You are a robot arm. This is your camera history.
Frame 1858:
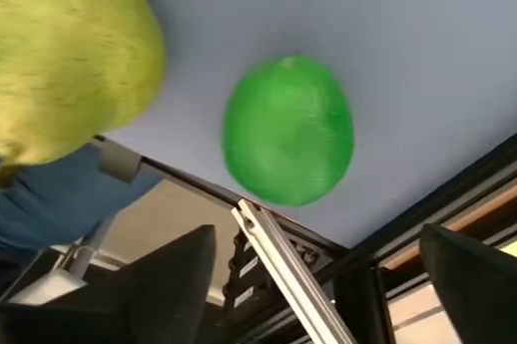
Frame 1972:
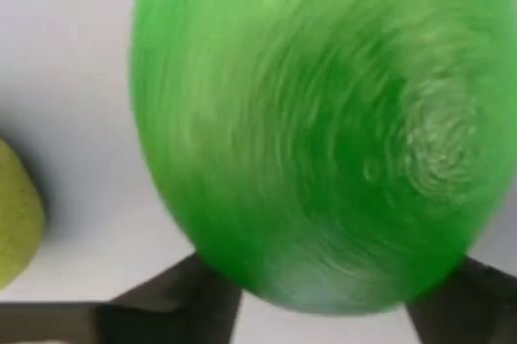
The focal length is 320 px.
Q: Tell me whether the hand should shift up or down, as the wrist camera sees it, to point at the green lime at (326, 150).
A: up
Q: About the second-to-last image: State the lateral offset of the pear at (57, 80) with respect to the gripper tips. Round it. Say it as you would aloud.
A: four inches to the left
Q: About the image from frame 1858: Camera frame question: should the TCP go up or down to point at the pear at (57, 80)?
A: up
